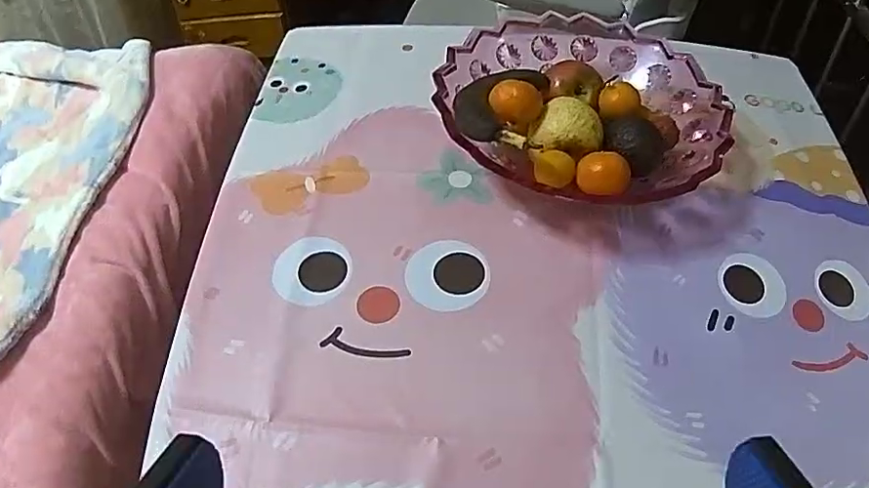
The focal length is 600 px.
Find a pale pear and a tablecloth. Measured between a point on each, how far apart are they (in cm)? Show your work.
Pale pear: pixel (565, 123), depth ≈ 48.4 cm
Tablecloth: pixel (431, 390), depth ≈ 42.5 cm
Difference in the image plane ≈ 23.4 cm
Depth difference = 48.4 − 42.5 = 5.9 cm
Straight-line distance = √(difference in the image plane² + depth difference²) = √(23.4² + 5.9²) = 24.1 cm
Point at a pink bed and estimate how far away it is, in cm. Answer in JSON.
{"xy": [20, 390], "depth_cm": 53.0}
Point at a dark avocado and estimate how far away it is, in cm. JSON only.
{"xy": [632, 140], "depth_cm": 48.7}
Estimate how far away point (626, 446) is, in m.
0.40
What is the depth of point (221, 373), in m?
0.43
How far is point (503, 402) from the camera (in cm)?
42.0
